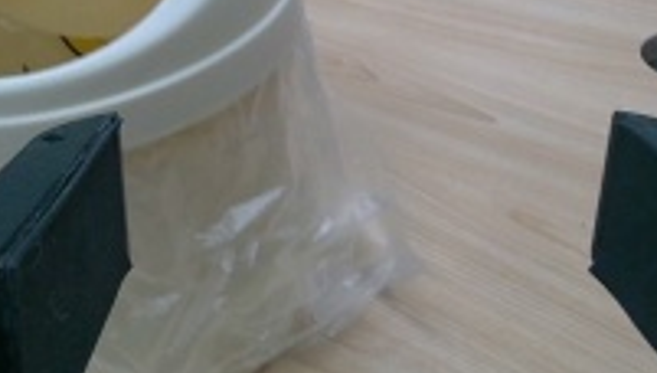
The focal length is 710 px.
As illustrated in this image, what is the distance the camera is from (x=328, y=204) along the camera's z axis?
235mm

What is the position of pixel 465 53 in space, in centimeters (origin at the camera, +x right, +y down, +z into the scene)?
(7.8, -7.6, 40.5)

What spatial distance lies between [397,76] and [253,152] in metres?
0.210

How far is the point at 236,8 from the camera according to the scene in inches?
6.95

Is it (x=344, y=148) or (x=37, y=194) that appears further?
(x=344, y=148)

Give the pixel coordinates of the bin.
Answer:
(86, 47)

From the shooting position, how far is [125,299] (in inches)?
7.86

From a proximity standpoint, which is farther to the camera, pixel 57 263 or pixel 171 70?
pixel 171 70

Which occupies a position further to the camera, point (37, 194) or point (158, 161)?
point (158, 161)

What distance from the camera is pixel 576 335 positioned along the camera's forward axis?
269 mm

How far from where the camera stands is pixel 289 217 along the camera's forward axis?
21.6 cm

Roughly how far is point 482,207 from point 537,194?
2.6cm

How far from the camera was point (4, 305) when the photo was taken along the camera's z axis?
0.066 metres

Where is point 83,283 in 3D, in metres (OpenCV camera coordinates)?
(-0.028, 0.011, 0.083)

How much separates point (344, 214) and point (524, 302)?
82 mm

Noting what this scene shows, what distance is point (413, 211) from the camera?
32.0cm

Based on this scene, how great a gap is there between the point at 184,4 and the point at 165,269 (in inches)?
2.93

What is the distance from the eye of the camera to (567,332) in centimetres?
27.0
